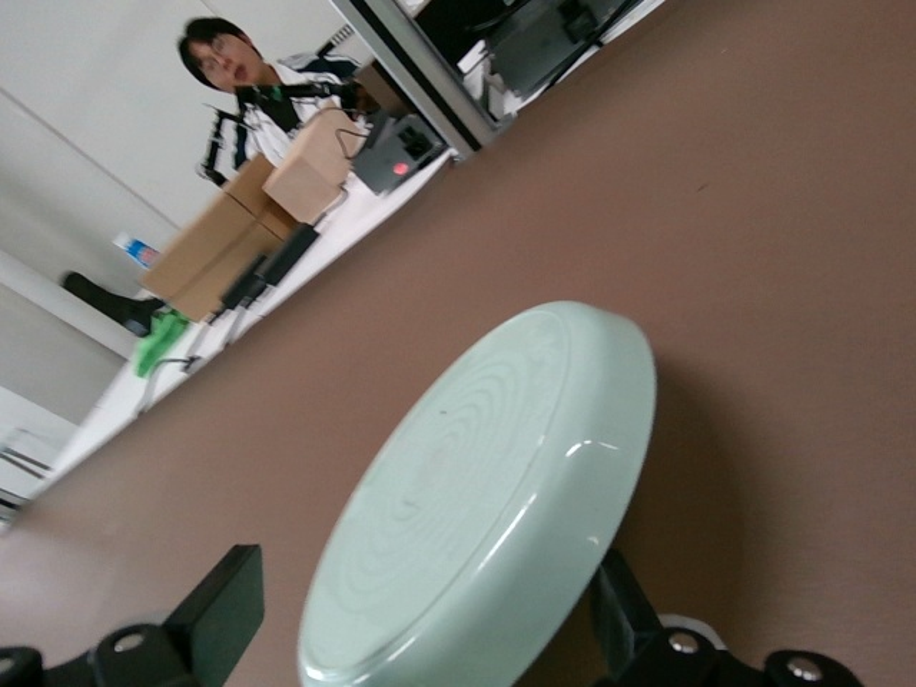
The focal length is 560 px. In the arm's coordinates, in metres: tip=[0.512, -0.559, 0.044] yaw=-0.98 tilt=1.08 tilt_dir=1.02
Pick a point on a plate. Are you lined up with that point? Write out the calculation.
Plate: at (487, 487)
Where the gripper would land if it went straight down: (430, 561)
Gap right in the image ≈ 0.020 m
Gap up in the image ≈ 0.018 m
Image right, in the arm's axes = (cos(yaw), sin(yaw)) = (cos(-0.98), sin(-0.98)) = (0.557, -0.830)
Image up, in the arm's axes = (-sin(yaw), cos(yaw)) = (0.830, 0.557)
Move = gap right · image right + gap up · image up = 0.020 · (0.557, -0.830) + 0.018 · (0.830, 0.557) = (0.026, -0.007) m
Goal = tip + move = (0.512, -0.559) + (0.026, -0.007) = (0.538, -0.566) m
Distance to move = √(0.026² + (-0.007)²) = 0.027 m
Lined up (within 0.02 m)? 0.027 ≥ 0.02, so no
